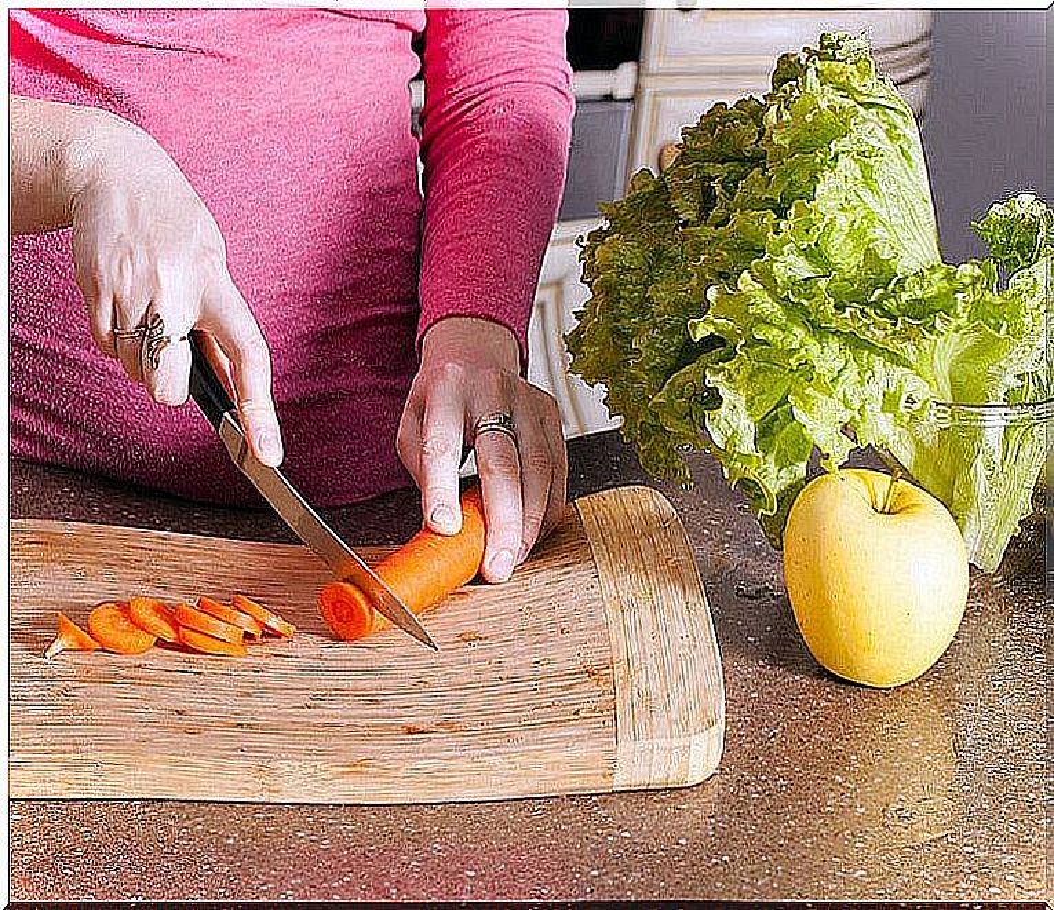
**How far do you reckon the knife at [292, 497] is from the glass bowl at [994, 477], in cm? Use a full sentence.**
The straight-line distance between the knife at [292, 497] and the glass bowl at [994, 477] is 34.2 cm.

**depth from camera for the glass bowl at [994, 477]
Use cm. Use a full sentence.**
The depth of the glass bowl at [994, 477] is 108.6 cm.

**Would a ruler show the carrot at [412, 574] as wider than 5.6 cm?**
No.

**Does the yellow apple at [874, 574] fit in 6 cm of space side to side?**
No.

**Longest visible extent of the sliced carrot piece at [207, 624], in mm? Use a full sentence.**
Judging from the image, the sliced carrot piece at [207, 624] is about 34 mm long.

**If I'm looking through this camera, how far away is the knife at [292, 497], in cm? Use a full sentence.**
The camera sees the knife at [292, 497] at a depth of 105.3 cm.

